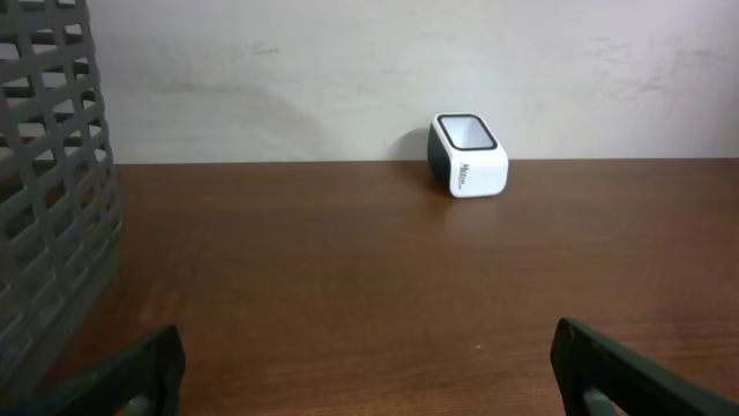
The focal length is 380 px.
left or right: which way does the white barcode scanner located at x=468, y=157 go to reach the grey basket located at x=71, y=203? left
Is the white barcode scanner located at x=468, y=157 over 0.058 meters across? Write 1 for yes and 0 for no. 1
Tell me whether the grey basket located at x=71, y=203 has to head closer to the camera or farther from the camera to reach the white barcode scanner located at x=468, y=157. farther
